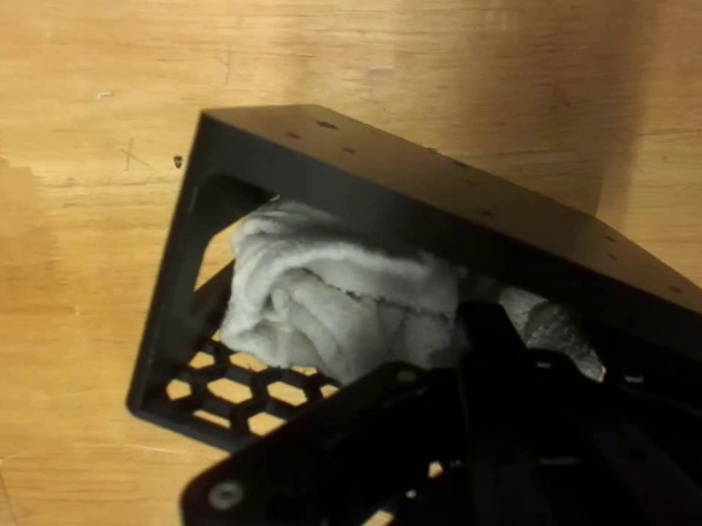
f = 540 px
depth of the white towel at (x=331, y=306)
I need it in inches. Just the number.
6.6
depth of the point at (x=52, y=457)
I need it in inches. Just the number.
12.6
depth of the point at (x=34, y=77)
I need it in inches. Just the number.
10.1
depth of the point at (x=61, y=381)
I need it in inches. Just the number.
12.0
depth of the point at (x=687, y=33)
I need it in inches. Just the number.
8.3
depth of the point at (x=165, y=174)
I need it in inches. Just the number.
10.3
Measure the straight-line distance from the point at (x=687, y=33) to the white towel at (x=331, y=306). I need it in inches. Just the number.
7.3
